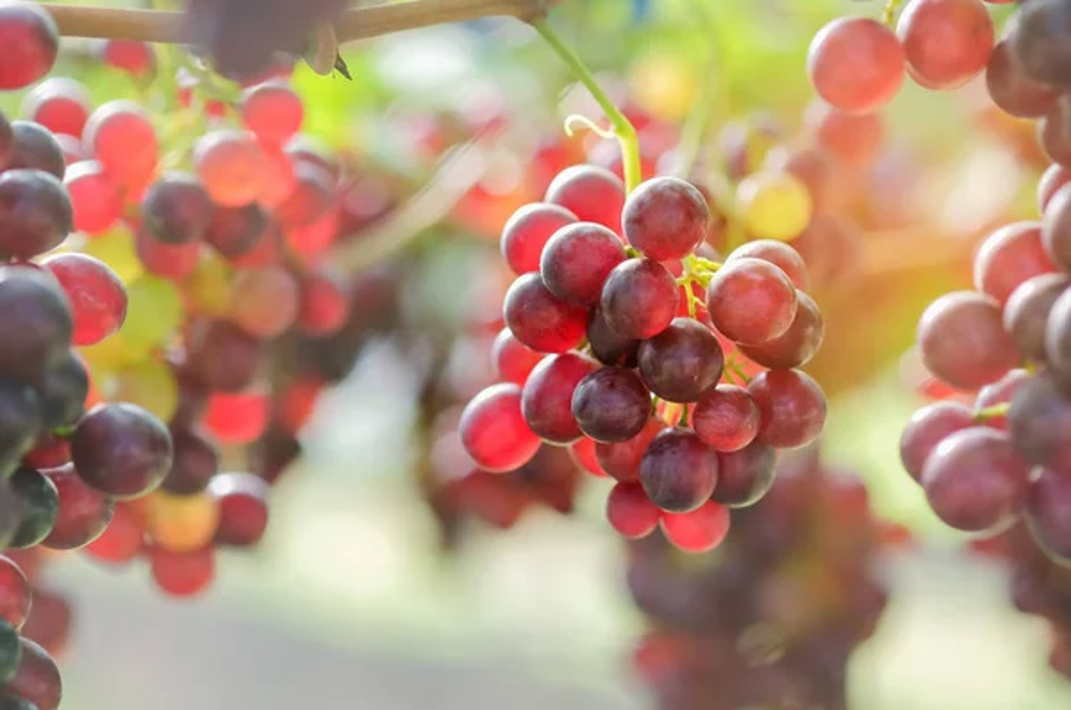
Confirm or deny: the red grape bunch at (648, 355) is wider than 1.8 inches. Write 1 for yes and 0 for no.
Answer: 1
Calculate the distance from the red grape bunch at (648, 355) to the green stem at (602, 102). Tell me briefly.
Answer: The red grape bunch at (648, 355) and the green stem at (602, 102) are 3.1 inches apart.
Find the true width of the ripe grape at (975, 480). Tell me briefly.
Answer: A gripper closing on the ripe grape at (975, 480) needs an opening of about 0.9 inches.
